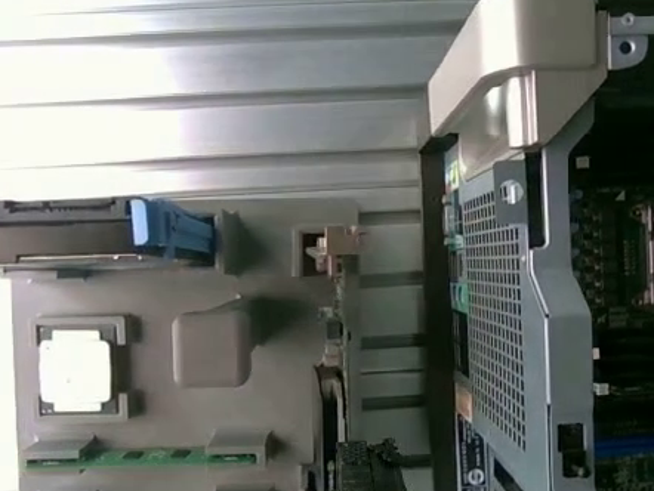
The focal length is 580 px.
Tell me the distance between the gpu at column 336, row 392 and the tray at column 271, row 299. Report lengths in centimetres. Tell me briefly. About 9.5 cm.
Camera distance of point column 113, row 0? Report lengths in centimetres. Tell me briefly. Depth: 38.0 cm.
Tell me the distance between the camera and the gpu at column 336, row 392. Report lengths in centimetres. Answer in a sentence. Its depth is about 29.1 cm.
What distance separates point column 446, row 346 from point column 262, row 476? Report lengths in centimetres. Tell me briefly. roughly 14.2 cm
